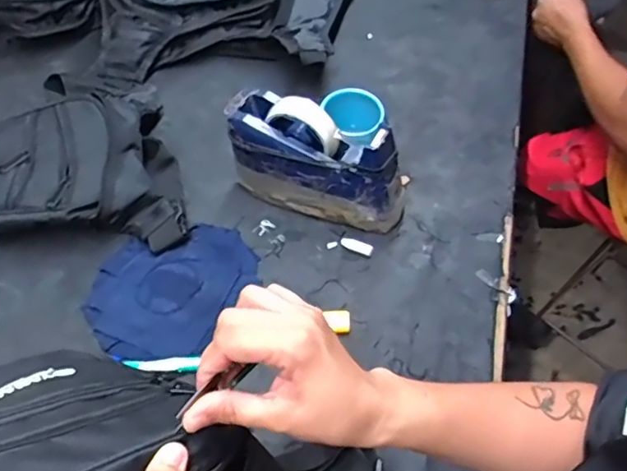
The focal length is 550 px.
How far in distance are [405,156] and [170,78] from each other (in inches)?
15.57

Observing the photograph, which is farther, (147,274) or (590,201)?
(590,201)

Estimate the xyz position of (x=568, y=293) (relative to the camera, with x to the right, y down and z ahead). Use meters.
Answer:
(0.717, 0.164, 1.506)

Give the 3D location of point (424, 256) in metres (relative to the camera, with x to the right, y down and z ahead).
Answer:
(0.127, 0.023, 0.623)

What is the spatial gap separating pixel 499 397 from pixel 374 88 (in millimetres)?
559

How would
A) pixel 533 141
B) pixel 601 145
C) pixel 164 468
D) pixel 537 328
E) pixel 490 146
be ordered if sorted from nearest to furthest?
pixel 164 468
pixel 490 146
pixel 601 145
pixel 533 141
pixel 537 328

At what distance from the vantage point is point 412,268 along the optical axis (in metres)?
0.611

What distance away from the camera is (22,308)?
623mm

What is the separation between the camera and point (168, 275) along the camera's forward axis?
0.617 metres

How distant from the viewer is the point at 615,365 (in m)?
1.355

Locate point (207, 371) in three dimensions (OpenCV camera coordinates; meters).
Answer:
(-0.060, 0.078, 0.321)

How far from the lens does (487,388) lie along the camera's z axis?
385 mm

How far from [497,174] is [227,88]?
0.419 m

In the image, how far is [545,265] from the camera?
1.569m

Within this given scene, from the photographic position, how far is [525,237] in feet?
5.307

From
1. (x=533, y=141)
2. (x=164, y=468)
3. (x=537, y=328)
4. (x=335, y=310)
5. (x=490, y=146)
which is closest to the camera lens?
(x=164, y=468)

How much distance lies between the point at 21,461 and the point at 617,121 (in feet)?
2.564

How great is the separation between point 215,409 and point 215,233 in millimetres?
361

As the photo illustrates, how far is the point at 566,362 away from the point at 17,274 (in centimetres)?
120.5

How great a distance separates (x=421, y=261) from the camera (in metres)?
0.619

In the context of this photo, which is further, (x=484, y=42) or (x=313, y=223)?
(x=484, y=42)

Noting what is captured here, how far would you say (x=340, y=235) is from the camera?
25.62 inches
